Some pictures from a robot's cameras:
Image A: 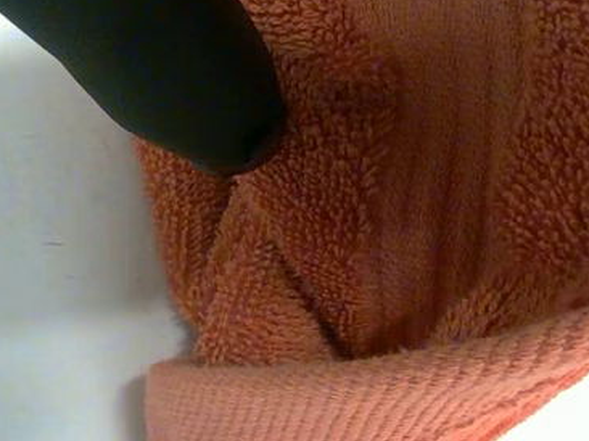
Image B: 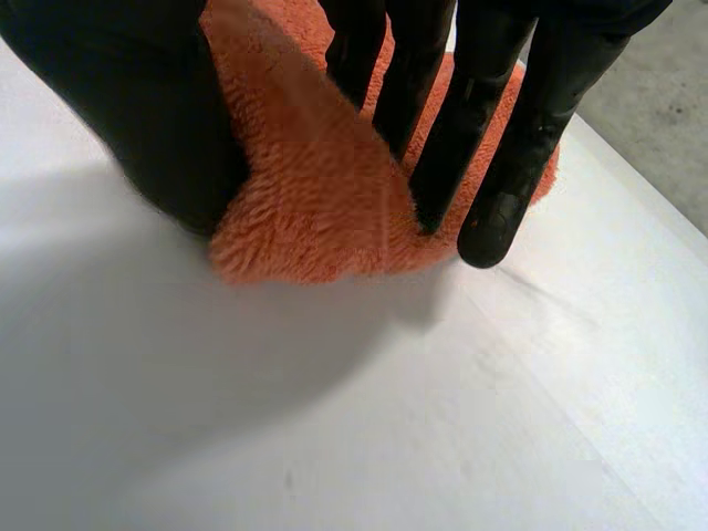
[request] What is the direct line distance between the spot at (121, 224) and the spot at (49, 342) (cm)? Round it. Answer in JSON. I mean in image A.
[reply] {"result_cm": 3}
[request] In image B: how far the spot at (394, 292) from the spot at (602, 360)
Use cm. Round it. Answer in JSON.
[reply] {"result_cm": 11}
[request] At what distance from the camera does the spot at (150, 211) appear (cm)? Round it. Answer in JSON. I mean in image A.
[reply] {"result_cm": 16}
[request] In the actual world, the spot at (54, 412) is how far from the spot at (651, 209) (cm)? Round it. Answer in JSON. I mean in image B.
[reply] {"result_cm": 53}
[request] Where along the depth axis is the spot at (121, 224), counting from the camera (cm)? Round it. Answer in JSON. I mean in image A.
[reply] {"result_cm": 15}
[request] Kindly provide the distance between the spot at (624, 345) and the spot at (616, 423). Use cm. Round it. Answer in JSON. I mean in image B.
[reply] {"result_cm": 6}
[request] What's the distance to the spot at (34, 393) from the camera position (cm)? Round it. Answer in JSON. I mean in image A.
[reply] {"result_cm": 13}
